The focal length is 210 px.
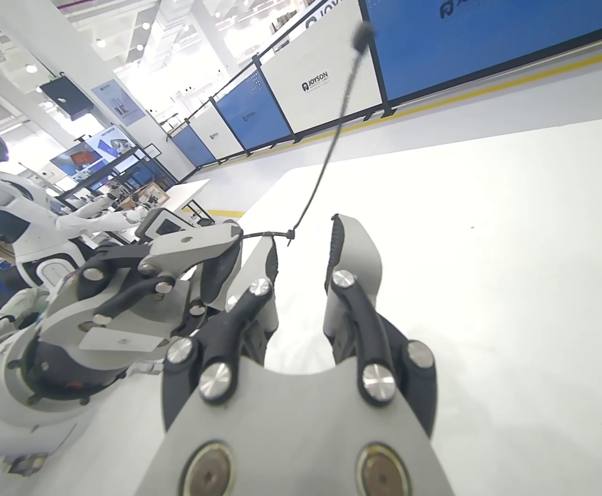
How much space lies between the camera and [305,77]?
90.44 inches

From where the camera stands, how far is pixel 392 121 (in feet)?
6.653

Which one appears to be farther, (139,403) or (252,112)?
(252,112)

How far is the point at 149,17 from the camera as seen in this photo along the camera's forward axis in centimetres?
342.4

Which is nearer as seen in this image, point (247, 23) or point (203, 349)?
point (203, 349)

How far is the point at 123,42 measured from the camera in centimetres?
345.1

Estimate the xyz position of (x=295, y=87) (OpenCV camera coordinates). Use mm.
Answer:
(-242, -1697, 2434)

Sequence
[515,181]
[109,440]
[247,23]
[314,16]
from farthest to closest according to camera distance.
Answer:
[247,23]
[314,16]
[109,440]
[515,181]

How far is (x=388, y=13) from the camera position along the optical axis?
1671mm

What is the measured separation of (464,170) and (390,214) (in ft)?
0.470

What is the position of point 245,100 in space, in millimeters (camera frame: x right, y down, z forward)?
(-970, -1832, 2890)

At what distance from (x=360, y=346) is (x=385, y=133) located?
2.226 m

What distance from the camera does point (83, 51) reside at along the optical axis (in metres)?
2.647

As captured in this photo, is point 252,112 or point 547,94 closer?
point 547,94

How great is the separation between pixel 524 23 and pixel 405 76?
2.600 ft

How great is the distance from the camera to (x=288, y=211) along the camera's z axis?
52.3 centimetres

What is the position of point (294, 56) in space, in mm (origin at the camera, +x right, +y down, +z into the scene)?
(-222, -1844, 2191)

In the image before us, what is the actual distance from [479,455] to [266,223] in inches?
19.10

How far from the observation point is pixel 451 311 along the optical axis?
0.221 meters

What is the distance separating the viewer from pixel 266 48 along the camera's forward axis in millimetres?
2273

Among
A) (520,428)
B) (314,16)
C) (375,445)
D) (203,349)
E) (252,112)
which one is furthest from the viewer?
(252,112)

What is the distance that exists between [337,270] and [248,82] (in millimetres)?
3346

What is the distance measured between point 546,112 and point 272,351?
6.321 feet
